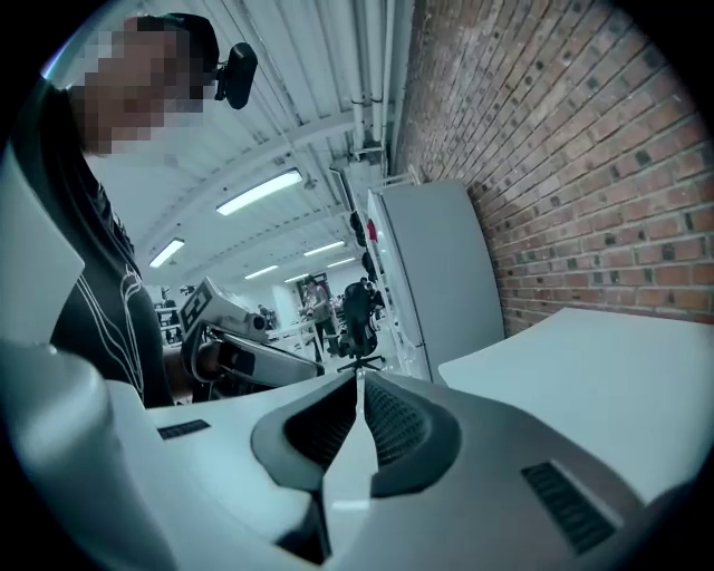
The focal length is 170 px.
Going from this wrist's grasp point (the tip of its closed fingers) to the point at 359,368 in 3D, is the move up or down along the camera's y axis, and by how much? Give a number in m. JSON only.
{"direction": "down", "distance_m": 1.093}

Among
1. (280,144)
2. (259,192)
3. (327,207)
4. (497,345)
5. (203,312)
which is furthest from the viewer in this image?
(327,207)

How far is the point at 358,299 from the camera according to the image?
207.5 centimetres

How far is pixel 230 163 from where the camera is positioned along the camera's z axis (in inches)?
62.60

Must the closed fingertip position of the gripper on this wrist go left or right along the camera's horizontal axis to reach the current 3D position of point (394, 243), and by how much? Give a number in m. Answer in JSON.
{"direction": "right", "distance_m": 0.201}

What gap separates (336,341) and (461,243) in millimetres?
1770

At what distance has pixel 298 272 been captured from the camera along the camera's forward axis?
3.87 m

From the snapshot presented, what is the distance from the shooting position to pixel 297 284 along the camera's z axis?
3864 mm

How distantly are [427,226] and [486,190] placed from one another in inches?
17.51

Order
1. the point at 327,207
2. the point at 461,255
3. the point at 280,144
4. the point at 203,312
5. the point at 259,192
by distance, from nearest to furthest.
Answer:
the point at 203,312 → the point at 461,255 → the point at 280,144 → the point at 259,192 → the point at 327,207

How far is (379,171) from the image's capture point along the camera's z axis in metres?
2.30

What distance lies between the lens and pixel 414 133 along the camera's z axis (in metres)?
1.24

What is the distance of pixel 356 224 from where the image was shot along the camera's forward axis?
5.918 ft

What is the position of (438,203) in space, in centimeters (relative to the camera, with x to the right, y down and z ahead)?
(46.4, -47.0, 85.0)

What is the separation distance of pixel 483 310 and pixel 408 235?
61.9cm

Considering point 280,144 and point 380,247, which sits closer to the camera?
point 380,247

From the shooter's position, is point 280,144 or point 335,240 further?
point 335,240

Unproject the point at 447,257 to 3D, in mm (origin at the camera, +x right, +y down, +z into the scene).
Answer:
(495, -157, 850)

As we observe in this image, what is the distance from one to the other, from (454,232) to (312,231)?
3.50 m

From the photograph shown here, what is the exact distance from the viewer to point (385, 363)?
2.37 meters

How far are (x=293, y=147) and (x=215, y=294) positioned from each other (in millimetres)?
2272

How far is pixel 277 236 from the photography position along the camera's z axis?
12.446 ft

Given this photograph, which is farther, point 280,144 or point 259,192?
point 259,192

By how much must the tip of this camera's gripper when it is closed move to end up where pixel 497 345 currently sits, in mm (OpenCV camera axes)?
(486, 152, 356)

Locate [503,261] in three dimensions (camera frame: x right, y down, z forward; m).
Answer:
(0.864, -0.143, 0.804)

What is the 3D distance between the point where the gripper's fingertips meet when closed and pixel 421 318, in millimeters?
839

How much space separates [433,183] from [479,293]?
69.9cm
